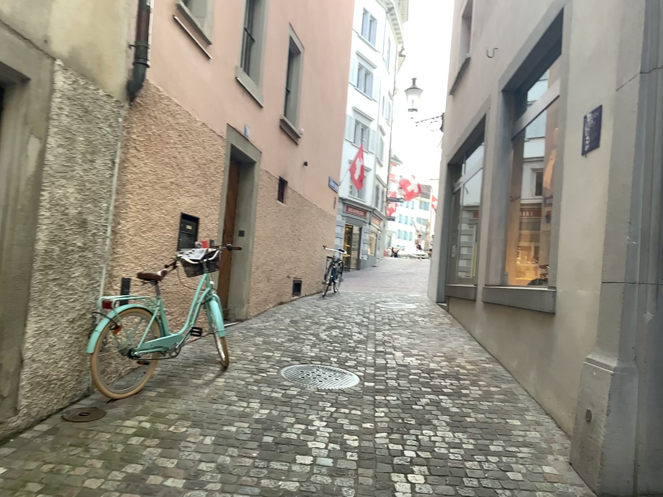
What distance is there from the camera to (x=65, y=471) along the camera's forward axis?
2740mm

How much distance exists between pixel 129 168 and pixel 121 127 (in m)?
0.32

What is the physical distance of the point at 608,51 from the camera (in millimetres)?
3516

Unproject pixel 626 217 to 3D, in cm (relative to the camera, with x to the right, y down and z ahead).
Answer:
(164, -17, 302)

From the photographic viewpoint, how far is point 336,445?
10.9 ft

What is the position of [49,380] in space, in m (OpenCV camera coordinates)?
(-1.73, 0.82, 3.44)

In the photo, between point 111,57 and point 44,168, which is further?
point 111,57

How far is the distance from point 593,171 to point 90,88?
3.33 meters

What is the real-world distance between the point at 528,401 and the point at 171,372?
2866mm

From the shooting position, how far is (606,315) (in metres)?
3.14

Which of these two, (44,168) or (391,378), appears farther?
(391,378)

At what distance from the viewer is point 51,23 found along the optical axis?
3189 millimetres

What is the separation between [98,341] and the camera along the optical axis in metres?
3.99

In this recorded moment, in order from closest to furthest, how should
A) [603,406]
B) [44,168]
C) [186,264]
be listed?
[603,406] < [44,168] < [186,264]

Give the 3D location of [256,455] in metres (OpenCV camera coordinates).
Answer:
(-0.39, 1.16, 3.09)

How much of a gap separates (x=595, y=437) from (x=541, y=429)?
2.52 ft

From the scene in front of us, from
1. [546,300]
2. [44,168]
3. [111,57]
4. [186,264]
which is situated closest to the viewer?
[44,168]

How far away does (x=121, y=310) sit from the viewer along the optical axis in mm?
3902

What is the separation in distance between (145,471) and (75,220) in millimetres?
1692

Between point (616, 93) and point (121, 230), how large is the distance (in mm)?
3522

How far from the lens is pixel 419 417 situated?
389cm

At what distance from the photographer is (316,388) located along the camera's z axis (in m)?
4.43
